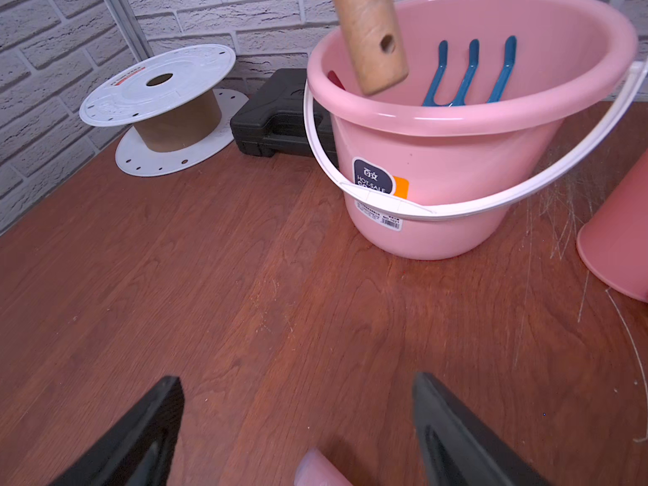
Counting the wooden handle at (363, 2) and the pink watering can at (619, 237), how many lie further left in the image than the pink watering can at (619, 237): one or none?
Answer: One.
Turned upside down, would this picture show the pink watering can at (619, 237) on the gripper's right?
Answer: No.
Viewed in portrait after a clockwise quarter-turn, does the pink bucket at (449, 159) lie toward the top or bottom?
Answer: Bottom.
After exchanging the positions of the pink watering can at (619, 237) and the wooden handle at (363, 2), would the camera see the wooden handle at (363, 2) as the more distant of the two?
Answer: Yes.
